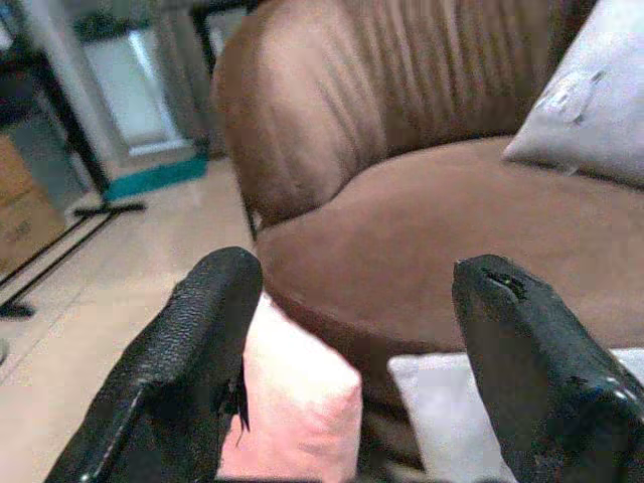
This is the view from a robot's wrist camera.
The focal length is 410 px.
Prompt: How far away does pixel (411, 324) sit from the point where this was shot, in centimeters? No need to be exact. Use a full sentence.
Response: The distance from the camera to pixel (411, 324) is 46 centimeters.

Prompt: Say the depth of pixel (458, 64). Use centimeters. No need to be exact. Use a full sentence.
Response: Looking through the camera, pixel (458, 64) is about 78 centimeters away.

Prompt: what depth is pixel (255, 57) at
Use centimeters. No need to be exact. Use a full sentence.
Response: The depth of pixel (255, 57) is 63 centimeters.

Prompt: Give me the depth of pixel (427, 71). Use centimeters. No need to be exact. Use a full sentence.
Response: Pixel (427, 71) lies at roughly 78 centimeters from the camera.

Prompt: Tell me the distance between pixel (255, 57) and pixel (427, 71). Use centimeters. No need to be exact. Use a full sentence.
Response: A straight line from pixel (255, 57) to pixel (427, 71) would be 34 centimeters long.

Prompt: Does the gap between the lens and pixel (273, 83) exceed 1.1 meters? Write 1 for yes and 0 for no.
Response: 0

